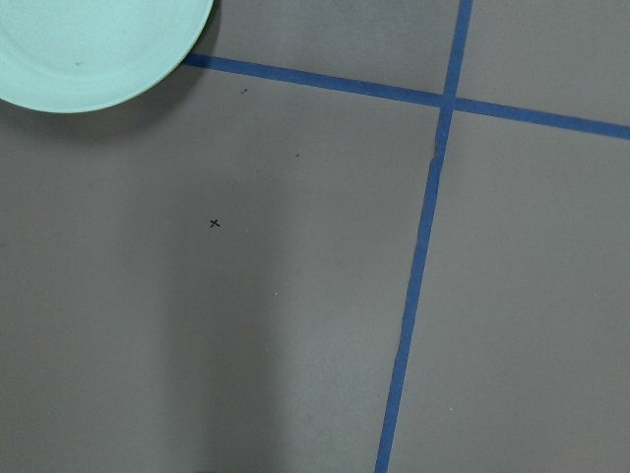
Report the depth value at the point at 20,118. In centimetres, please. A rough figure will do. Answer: It's about 36 centimetres away.
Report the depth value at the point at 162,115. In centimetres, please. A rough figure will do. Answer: It's about 36 centimetres away.
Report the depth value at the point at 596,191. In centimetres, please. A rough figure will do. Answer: It's about 36 centimetres away.
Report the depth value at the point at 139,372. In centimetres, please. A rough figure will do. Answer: It's about 37 centimetres away.
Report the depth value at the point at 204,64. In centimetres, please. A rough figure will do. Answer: It's about 36 centimetres away.
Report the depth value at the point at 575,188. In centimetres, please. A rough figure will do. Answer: It's about 36 centimetres away.
